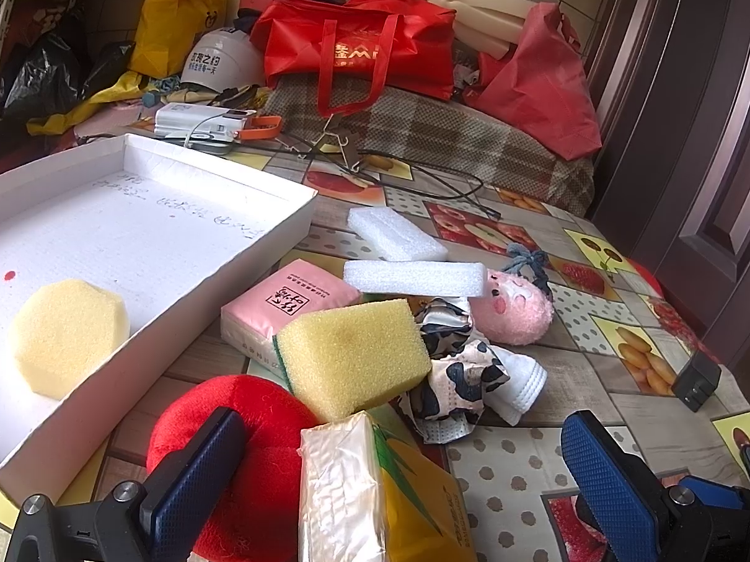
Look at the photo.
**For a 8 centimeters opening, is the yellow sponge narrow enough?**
Yes

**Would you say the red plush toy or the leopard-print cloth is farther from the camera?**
The leopard-print cloth

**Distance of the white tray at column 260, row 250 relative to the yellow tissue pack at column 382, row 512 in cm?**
18 centimeters

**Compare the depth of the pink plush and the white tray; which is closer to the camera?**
The white tray

